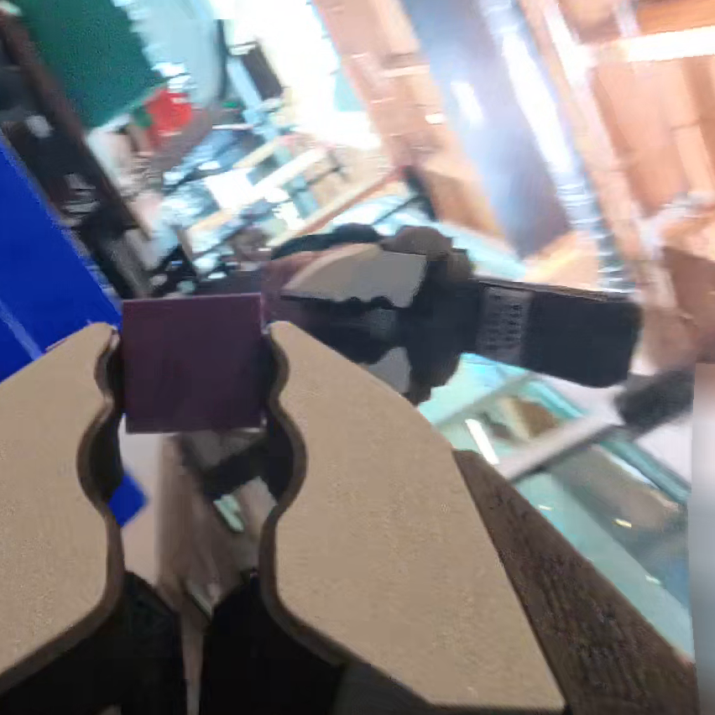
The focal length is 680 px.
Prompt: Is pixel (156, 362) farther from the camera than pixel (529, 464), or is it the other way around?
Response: Pixel (529, 464)

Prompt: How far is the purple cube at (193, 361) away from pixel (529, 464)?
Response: Around 4.683 metres

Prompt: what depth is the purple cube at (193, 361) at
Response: Around 0.120 metres

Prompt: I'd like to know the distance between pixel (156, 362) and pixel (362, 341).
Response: Around 0.231 metres

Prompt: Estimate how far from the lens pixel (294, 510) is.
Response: Around 0.083 metres

